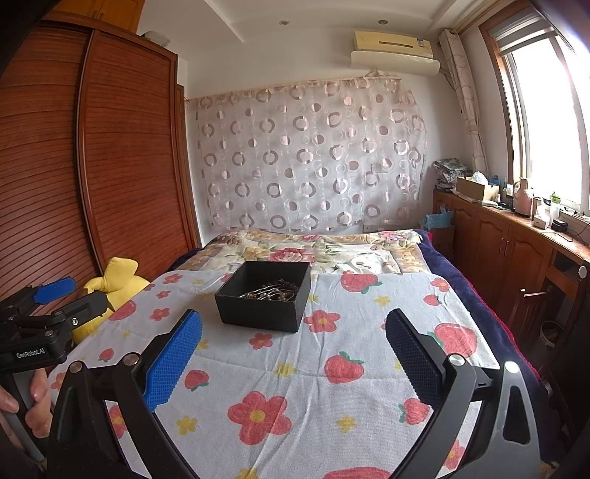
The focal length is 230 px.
<question>Say which is more distant from the camera: the jewelry seen at 271,291 or the spot at pixel 156,112. Answer in a sentence.</question>
<answer>I think the spot at pixel 156,112.</answer>
<question>Along the viewing direction, how far away is the spot at pixel 283,316? Tell me briefly.</question>
<answer>Around 312 mm.</answer>
<question>What's the camera's distance to the spot at pixel 120,204? Tell me briefly.</question>
<answer>Depth: 816 mm.</answer>
<question>What is the depth value of the spot at pixel 308,74? Tell me briefly.</question>
<answer>Roughly 1711 mm.</answer>
